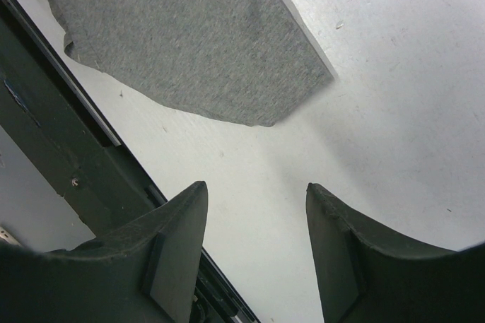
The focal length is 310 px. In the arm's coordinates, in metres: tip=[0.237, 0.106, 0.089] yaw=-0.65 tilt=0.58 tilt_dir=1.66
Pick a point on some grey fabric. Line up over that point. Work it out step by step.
Grey fabric: at (190, 48)
Going straight down, the gripper lands at: (302, 133)
Error right in the picture ≈ -0.087 m
Error up in the picture ≈ 0.053 m
Picture right, in the arm's axes = (cos(yaw), sin(yaw)) = (cos(-0.65), sin(-0.65)) = (0.796, -0.605)
Picture up, in the arm's axes = (-sin(yaw), cos(yaw)) = (0.605, 0.796)
Move = error right * picture right + error up * picture up = -0.087 * (0.796, -0.605) + 0.053 * (0.605, 0.796) = (-0.037, 0.095) m
New position = tip + move = (0.237, 0.106) + (-0.037, 0.095) = (0.200, 0.201) m
Distance to move = sqrt((-0.037)^2 + 0.095^2) = 0.102 m
Lined up before moving (within 0.02 m)? 0.102 >= 0.02, so no
